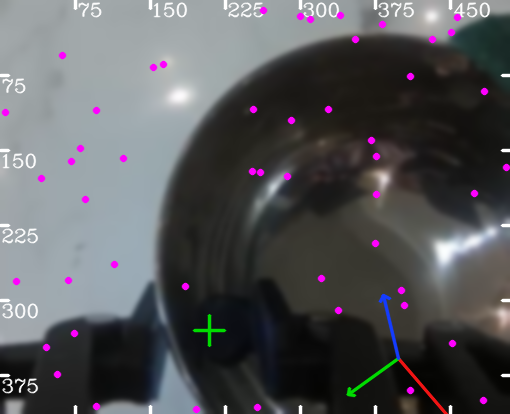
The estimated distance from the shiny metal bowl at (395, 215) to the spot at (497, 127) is 43mm.
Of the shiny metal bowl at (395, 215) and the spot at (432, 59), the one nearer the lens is the spot at (432, 59).
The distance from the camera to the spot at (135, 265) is 211mm.
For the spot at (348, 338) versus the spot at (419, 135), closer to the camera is the spot at (348, 338).
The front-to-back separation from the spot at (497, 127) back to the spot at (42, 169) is 73mm.
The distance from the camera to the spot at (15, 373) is 90mm.
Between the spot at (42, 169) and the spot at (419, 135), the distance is 151mm.
